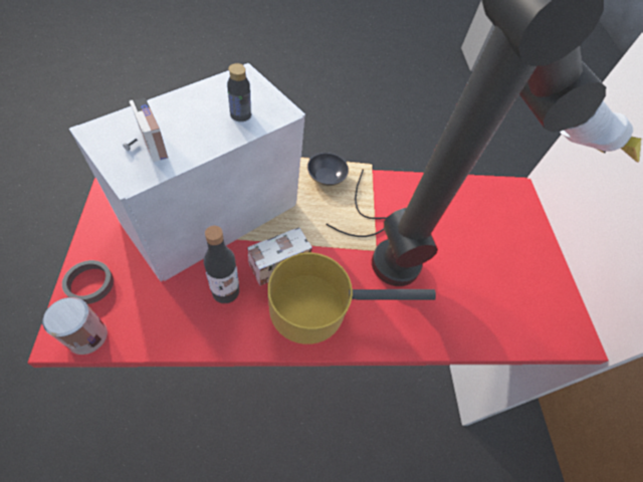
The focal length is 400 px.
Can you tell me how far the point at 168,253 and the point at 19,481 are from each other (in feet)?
3.758

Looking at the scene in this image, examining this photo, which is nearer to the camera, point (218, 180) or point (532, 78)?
point (532, 78)

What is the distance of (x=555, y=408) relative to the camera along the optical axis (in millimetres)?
1556

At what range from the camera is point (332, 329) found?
2.650 ft

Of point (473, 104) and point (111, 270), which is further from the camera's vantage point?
point (111, 270)

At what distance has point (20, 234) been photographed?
181.5cm

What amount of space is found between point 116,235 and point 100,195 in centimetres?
13.3

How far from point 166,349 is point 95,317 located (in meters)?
0.144

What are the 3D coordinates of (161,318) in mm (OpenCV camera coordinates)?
(-335, 163, 834)

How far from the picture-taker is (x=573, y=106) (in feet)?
1.941

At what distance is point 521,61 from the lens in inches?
19.16

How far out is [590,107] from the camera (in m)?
0.602

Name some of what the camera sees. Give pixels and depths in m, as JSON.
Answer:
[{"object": "box", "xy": [275, 253], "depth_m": 0.861}, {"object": "bottle", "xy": [220, 267], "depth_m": 0.745}, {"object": "can", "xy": [74, 325], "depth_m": 0.698}]

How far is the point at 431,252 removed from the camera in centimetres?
83.9

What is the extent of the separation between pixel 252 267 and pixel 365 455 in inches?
38.72

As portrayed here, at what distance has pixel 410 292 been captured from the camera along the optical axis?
0.799 metres

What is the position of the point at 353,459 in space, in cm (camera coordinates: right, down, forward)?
(11.6, 80.0, 146.2)

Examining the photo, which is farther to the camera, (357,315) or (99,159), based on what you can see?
(357,315)
